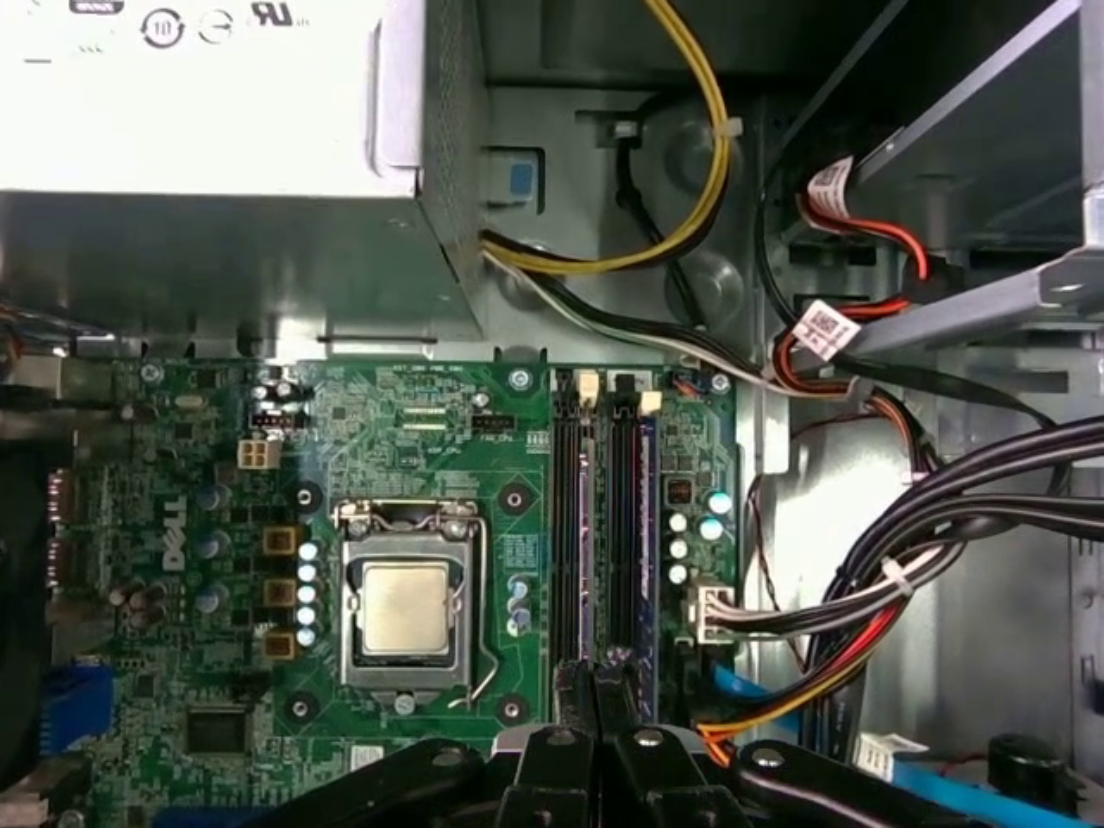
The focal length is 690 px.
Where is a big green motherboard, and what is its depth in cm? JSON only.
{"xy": [347, 559], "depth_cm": 24.0}
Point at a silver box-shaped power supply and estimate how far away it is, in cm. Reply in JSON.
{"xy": [225, 164], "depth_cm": 10.7}
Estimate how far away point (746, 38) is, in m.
0.225
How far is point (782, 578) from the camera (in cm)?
26.5
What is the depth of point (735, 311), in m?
0.263
